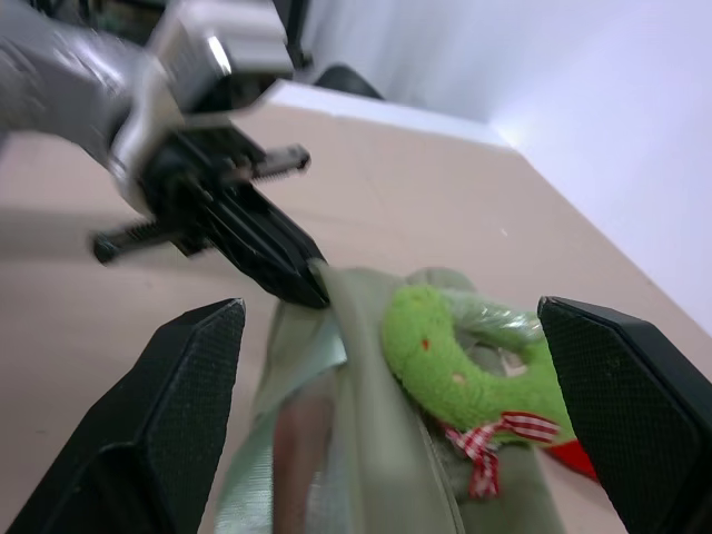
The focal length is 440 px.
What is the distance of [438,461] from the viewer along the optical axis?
13.9cm

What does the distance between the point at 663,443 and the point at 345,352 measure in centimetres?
10.8

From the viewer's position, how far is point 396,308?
162 millimetres

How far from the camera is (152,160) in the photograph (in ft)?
0.623

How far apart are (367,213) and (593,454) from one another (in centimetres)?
42.5

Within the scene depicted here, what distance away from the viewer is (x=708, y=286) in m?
0.532

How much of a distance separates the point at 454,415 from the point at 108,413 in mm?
111

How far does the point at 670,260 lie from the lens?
57.1 centimetres

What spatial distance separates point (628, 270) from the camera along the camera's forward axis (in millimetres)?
602

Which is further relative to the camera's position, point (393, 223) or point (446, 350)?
point (393, 223)

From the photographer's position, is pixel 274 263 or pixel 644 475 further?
pixel 274 263

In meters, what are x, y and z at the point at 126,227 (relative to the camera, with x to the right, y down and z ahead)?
(-0.092, -0.017, 0.176)

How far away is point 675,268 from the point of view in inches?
22.25

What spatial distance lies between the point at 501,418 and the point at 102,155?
218 mm

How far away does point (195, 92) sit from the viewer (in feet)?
0.540

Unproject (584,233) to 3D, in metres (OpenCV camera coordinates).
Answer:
(0.351, -0.053, 0.656)

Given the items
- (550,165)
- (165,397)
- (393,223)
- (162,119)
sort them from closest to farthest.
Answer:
(165,397)
(162,119)
(393,223)
(550,165)

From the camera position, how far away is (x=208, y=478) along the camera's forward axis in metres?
0.077

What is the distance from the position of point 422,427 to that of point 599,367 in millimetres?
77

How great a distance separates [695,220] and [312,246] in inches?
22.52

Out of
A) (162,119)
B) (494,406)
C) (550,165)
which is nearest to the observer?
(494,406)

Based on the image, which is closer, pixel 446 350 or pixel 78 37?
pixel 446 350

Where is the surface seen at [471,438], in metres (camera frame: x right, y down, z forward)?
(0.039, 0.056, 0.142)
